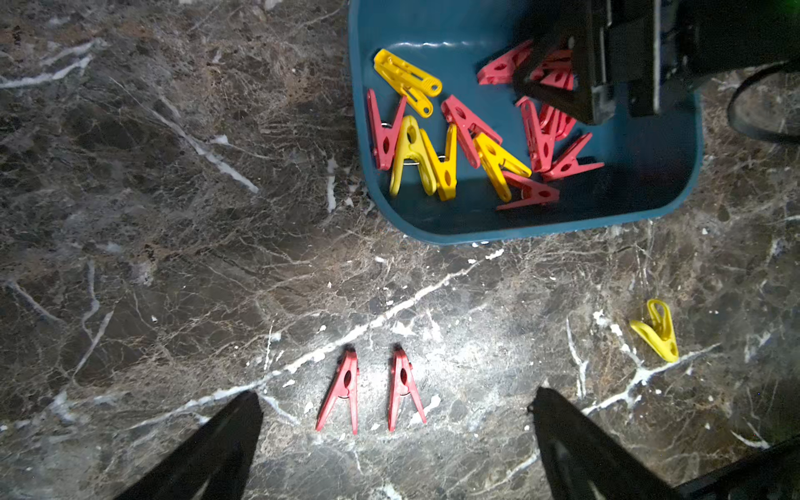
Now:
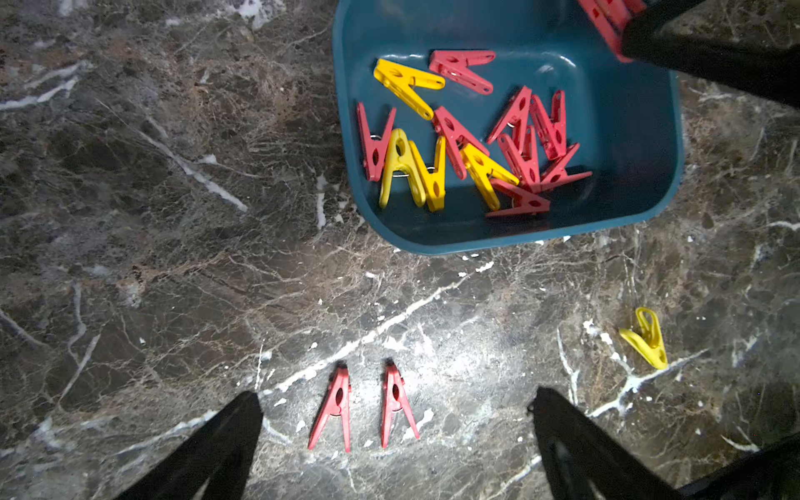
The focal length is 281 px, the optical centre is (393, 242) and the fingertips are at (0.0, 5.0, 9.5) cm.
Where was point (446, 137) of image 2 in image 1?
[458, 126]
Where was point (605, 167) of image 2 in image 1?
[619, 160]
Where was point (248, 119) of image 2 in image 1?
[260, 100]
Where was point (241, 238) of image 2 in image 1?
[251, 219]
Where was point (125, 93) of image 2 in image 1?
[138, 71]
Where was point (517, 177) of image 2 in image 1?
[529, 167]
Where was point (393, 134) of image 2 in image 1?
[404, 122]
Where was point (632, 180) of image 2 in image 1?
[647, 173]
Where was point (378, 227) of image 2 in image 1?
[388, 213]
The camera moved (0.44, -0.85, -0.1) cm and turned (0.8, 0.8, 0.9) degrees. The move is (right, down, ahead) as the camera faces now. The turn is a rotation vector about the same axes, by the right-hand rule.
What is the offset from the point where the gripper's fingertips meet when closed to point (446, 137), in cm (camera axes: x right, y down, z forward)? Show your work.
In image 1: (458, 126)
Lens distortion: small
Corrected for the turn = (458, 126) rotated by (-0.8, -0.8, -0.9) degrees = (452, 130)
Shift in y = 130 - 137 = -7 px, too small to triangulate
Depth ≈ 22.4 cm
Right of the camera ≈ 4.3 cm
Down from the camera ≈ -7.9 cm
Offset = (right, down, depth) - fingertips = (4.3, -7.9, 22.4) - (0.0, 5.0, 9.5) = (4.3, -12.9, 12.9) cm
Between the fingers? no
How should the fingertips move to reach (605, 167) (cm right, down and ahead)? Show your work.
In image 1: (619, 160)
Lens distortion: small
Corrected for the turn = (619, 160) rotated by (-0.8, -0.8, -0.9) degrees = (610, 162)
Shift in x = 610 - 605 = 5 px, too small to triangulate
Depth ≈ 24.8 cm
Right of the camera ≈ 18.8 cm
Down from the camera ≈ -6.2 cm
Offset = (right, down, depth) - fingertips = (18.8, -6.2, 24.8) - (0.0, 5.0, 9.5) = (18.8, -11.2, 15.3) cm
Between the fingers? no
